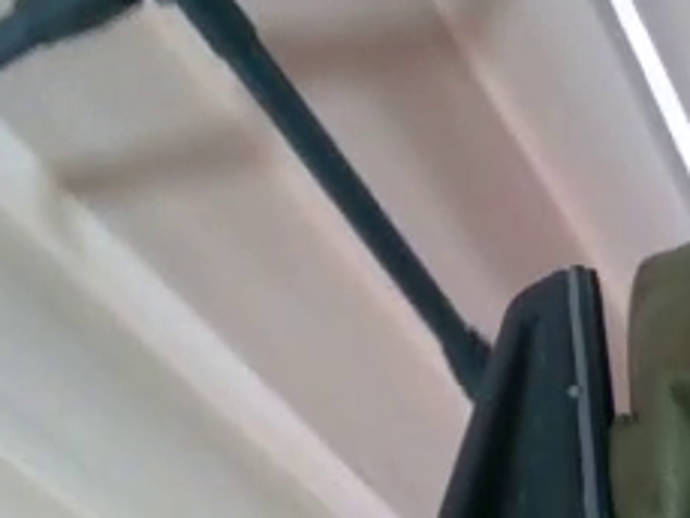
* **camera depth of the point at (354, 344):** 83.5 cm
* **nearest pick (the point at (194, 480), the point at (652, 185)):** The point at (652, 185)
* **the point at (218, 353) observed depth:** 80.2 cm
* **the point at (381, 127) depth estimate:** 69.1 cm
* **camera depth of the point at (378, 121):** 68.8 cm
* **estimated depth of the point at (278, 356):** 81.4 cm
